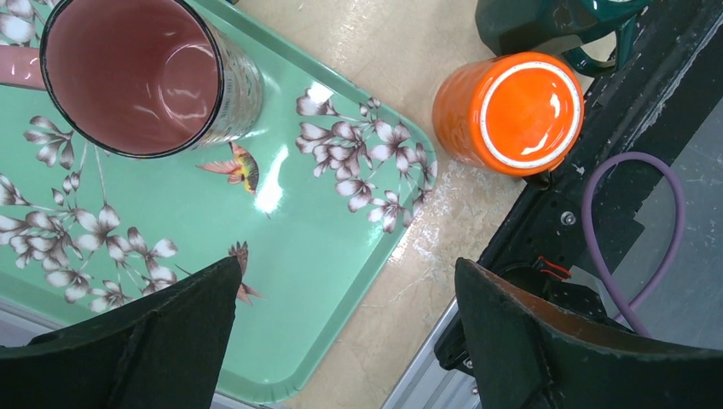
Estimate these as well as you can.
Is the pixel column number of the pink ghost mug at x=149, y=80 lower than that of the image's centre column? Yes
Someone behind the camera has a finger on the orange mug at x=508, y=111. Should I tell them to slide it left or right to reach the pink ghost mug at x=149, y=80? Left
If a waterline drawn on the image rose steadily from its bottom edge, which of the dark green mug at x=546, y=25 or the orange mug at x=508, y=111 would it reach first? The orange mug
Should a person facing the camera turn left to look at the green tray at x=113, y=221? No
